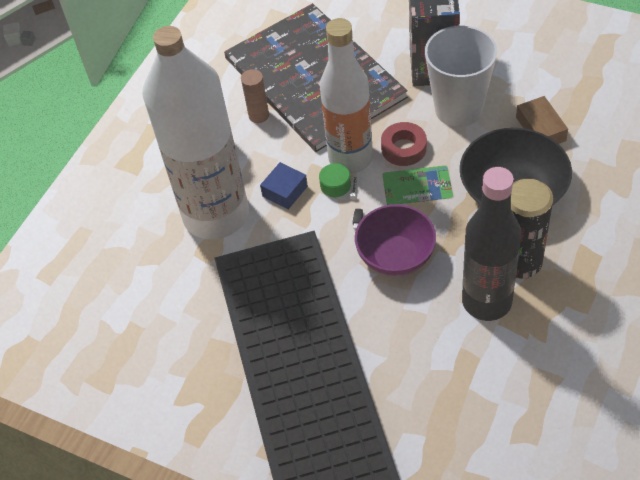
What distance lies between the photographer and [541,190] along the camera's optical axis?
1.157 metres

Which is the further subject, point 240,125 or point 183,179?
point 240,125

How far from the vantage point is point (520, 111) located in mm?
1375

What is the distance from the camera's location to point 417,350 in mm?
1206

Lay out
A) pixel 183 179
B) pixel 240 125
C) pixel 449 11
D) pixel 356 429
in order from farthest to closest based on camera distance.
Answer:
pixel 240 125
pixel 449 11
pixel 183 179
pixel 356 429

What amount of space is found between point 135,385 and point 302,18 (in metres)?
0.615

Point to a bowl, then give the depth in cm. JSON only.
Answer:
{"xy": [517, 157], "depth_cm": 134.6}

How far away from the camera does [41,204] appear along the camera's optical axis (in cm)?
137.9

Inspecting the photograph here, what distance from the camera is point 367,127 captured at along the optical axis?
131.3 centimetres

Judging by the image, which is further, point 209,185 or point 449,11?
point 449,11

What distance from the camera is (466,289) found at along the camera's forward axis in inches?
47.07

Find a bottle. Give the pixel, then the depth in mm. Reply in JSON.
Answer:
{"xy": [195, 138], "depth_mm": 1165}

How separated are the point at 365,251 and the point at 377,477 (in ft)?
0.964

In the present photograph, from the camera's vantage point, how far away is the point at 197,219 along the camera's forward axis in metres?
1.291

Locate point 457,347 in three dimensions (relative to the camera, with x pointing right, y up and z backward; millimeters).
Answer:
(159, -125, -1204)

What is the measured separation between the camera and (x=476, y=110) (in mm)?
1374

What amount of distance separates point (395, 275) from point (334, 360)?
0.426ft

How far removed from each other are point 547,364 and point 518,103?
400mm

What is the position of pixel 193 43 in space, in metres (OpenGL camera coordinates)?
(-0.187, 0.290, -1.532)
